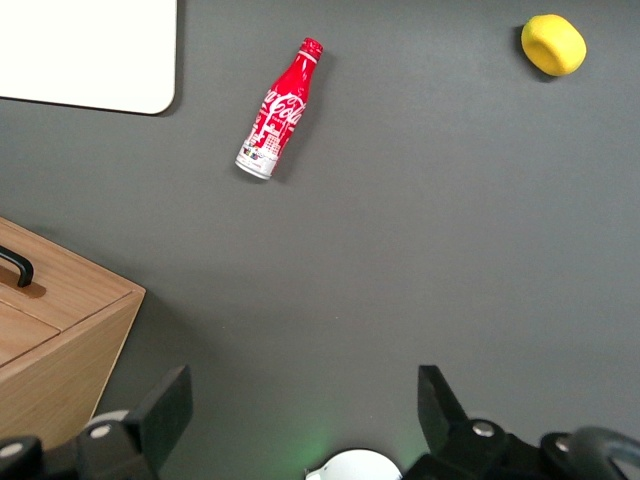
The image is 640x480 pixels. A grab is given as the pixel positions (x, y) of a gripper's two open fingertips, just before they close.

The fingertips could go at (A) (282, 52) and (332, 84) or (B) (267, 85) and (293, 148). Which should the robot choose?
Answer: B

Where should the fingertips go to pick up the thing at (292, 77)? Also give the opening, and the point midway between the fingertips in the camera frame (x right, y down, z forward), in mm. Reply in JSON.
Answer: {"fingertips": [[260, 97], [307, 123]], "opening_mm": 72, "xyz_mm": [-56, -179, 528]}

